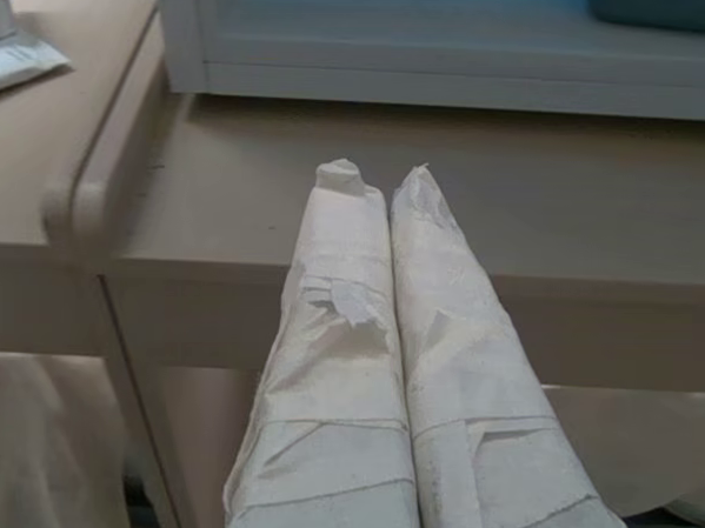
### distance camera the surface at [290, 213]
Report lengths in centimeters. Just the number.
39.0

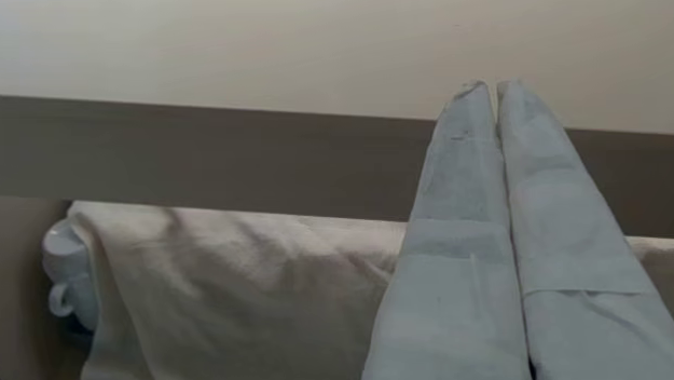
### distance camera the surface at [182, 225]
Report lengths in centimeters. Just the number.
77.2

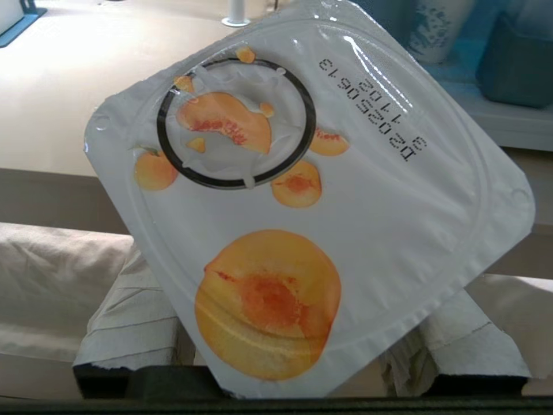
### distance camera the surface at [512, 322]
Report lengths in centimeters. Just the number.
72.0

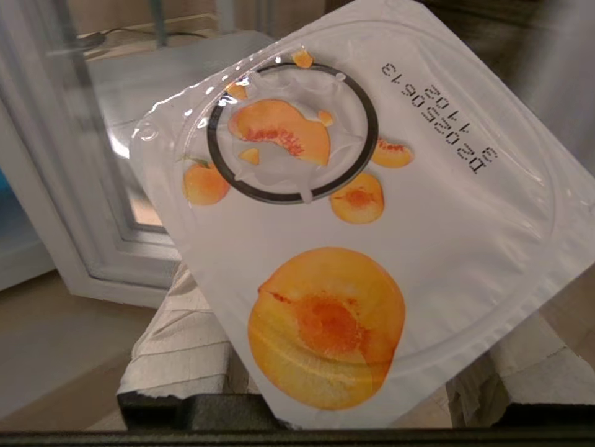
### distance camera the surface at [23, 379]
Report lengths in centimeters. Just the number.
31.5

